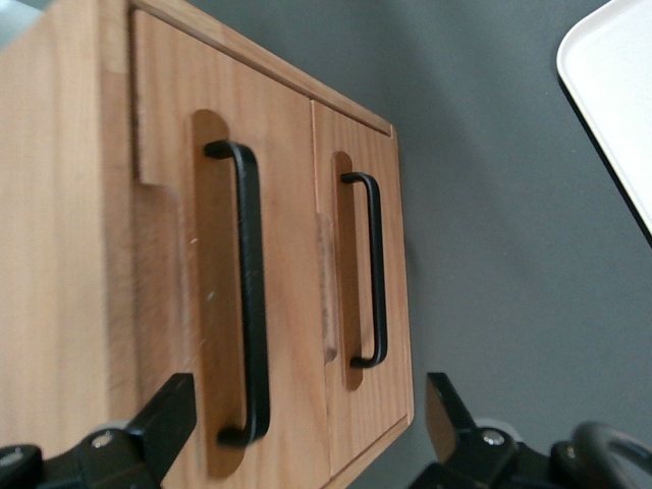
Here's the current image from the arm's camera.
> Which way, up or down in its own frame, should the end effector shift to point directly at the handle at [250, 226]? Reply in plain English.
To aim directly at the handle at [250, 226], the end effector must shift, in its own frame, up.
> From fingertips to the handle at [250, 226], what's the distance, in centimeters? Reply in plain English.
The handle at [250, 226] sits 8.1 centimeters from the gripper's fingertips.
